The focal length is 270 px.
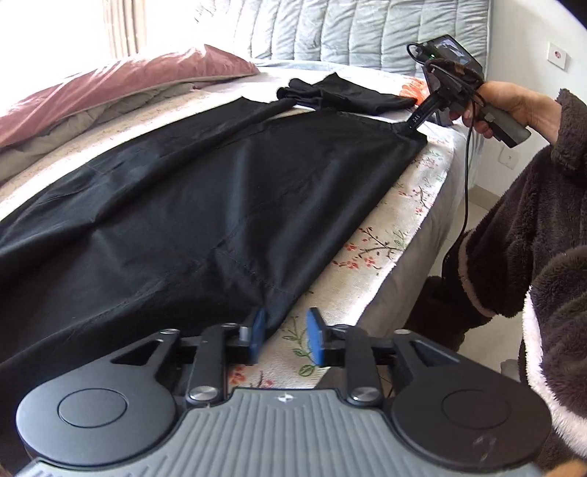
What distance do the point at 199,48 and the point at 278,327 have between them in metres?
1.135

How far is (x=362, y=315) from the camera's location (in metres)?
0.176

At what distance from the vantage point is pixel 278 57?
42.73 inches

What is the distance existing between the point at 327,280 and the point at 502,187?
1.238 meters

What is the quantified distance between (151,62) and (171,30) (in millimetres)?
1654

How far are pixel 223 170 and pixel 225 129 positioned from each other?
0.133 m

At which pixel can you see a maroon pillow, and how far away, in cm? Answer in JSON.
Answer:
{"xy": [121, 84], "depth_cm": 60.6}

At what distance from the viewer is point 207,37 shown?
1256mm

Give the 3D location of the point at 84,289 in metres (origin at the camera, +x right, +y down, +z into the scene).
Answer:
(-0.168, 0.032, 0.182)

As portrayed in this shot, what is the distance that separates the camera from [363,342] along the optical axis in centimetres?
8.8

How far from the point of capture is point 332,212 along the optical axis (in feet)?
0.814

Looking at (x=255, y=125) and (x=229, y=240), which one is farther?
(x=255, y=125)

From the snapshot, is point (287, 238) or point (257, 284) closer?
point (257, 284)

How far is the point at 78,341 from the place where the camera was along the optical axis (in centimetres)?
14.6

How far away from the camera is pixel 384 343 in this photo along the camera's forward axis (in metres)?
0.089

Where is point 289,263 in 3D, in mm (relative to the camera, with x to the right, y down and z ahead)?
(3, 9, 206)

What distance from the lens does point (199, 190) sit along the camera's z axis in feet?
0.945

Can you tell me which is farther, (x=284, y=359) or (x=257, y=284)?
(x=257, y=284)
